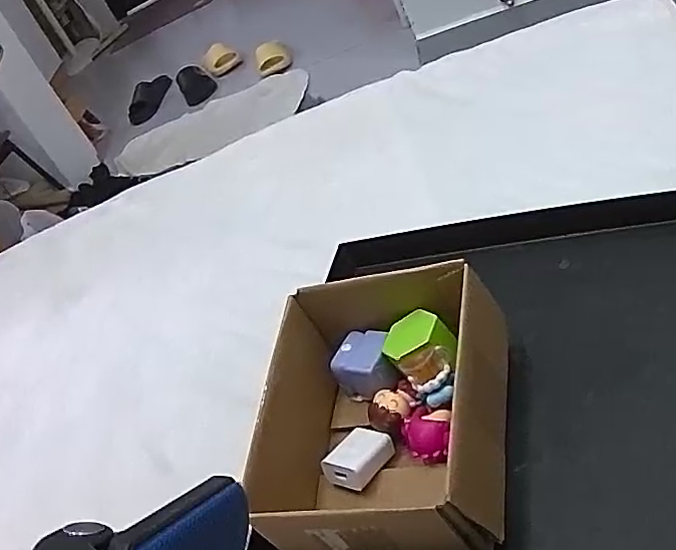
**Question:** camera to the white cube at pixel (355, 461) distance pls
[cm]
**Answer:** Approximately 48.9 cm.

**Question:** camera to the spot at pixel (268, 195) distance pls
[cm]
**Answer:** 84.7 cm or so.

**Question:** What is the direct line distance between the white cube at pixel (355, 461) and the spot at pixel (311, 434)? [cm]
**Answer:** 4.5 cm or so.

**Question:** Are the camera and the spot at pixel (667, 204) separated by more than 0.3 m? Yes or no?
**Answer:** yes

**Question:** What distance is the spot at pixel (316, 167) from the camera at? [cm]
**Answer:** Somewhere near 84.9 cm.

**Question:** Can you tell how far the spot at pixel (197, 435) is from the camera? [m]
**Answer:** About 0.623 m from the camera.

